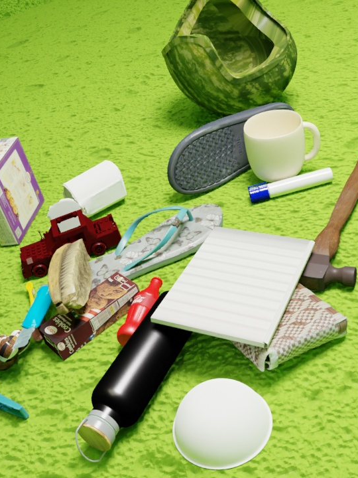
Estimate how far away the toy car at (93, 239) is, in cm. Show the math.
Opposite edges: (20, 258), (116, 223)
Actual size parallel to the image plane ≈ 16.6 cm
Apparent size = sqrt((116 - 20)^2 + (258 - 223)^2) = 102 px
Focal length ≈ 610 px
Distance = focal length * actual size / apparent size = 610 * 16.6 / 102 = 99.3 cm
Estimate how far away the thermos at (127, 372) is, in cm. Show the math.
Opposite edges: (167, 292), (77, 429)
Actual size parallel to the image plane ≈ 19.4 cm
Apparent size = sqrt((167 - 77)^2 + (429 - 292)^2) = 164 px
Distance = focal length * actual size / apparent size = 610 * 19.4 / 164 = 72.2 cm
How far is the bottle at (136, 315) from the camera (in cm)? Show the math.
Opposite edges: (160, 278), (117, 338)
Actual size parallel to the image plane ≈ 10.1 cm
Apparent size = sqrt((160 - 117)^2 + (338 - 278)^2) = 74 px
Distance = focal length * actual size / apparent size = 610 * 10.1 / 74 = 83.3 cm
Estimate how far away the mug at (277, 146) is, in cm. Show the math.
Opposite edges: (244, 144), (320, 144)
Actual size parallel to the image plane ≈ 12.5 cm
Apparent size = 320 - 244 = 76 px
Distance = focal length * actual size / apparent size = 610 * 12.5 / 76 = 100.3 cm
